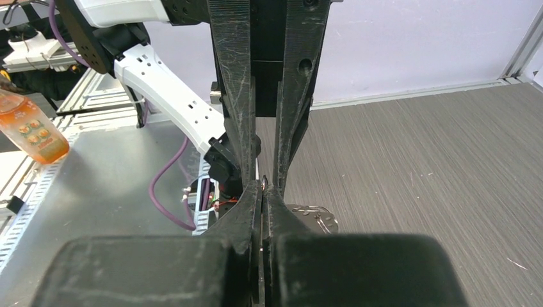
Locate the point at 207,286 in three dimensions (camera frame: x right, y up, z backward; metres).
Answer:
(-0.007, -0.016, -0.033)

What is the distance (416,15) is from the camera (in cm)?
64.2

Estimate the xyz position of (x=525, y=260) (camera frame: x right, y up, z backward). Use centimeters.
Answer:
(38.7, -15.6, -41.3)

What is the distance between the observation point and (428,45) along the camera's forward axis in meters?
0.701

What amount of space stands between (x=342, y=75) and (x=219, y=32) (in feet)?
2.171

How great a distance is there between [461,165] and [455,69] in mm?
366

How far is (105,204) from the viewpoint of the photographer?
21.98 inches

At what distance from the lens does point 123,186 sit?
58.6 centimetres

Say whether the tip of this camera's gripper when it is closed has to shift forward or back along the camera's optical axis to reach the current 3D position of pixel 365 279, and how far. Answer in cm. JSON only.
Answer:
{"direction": "back", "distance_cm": 11.8}

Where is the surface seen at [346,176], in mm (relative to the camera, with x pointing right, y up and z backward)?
(156, -40, -550)

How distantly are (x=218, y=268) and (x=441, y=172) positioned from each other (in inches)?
23.92

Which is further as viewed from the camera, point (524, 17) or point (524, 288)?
point (524, 17)

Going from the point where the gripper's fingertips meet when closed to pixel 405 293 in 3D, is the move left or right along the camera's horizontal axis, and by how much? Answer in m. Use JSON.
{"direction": "right", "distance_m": 0.018}

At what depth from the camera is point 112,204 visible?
0.557 m

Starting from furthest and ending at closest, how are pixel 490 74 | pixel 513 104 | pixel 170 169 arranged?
pixel 490 74
pixel 513 104
pixel 170 169

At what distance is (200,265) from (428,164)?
0.615 m

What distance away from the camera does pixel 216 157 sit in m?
0.438

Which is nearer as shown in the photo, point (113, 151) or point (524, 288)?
point (524, 288)

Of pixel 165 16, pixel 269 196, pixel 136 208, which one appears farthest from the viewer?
pixel 136 208

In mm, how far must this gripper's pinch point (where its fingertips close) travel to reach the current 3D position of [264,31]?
88

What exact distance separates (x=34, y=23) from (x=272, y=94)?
1.281 m

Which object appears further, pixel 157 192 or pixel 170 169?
pixel 170 169

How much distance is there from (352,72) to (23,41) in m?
1.204

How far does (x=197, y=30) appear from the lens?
2.048 ft

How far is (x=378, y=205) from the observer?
19.68 inches

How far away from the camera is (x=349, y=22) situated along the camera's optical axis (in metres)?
0.642

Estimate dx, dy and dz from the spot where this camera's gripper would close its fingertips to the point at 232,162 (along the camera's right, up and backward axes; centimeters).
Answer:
(-5.3, 0.9, -28.1)
